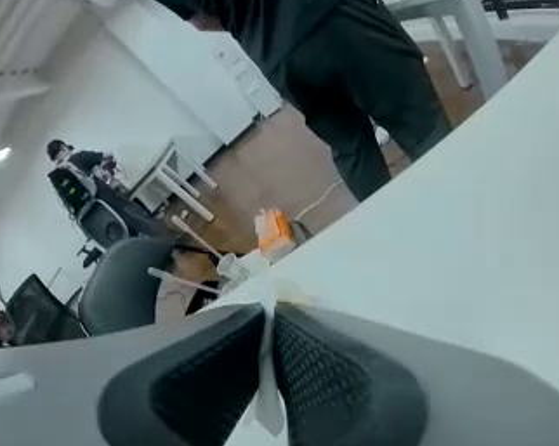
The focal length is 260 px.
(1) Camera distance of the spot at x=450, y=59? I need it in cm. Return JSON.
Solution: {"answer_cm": 112.3}
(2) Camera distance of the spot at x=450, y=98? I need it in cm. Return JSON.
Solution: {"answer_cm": 124.0}
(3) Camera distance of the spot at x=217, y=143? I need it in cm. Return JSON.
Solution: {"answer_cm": 383.2}
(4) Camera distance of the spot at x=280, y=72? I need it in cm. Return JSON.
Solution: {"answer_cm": 54.6}
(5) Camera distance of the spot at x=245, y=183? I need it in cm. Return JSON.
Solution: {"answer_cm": 250.2}
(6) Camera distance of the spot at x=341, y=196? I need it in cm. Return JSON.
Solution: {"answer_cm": 142.7}
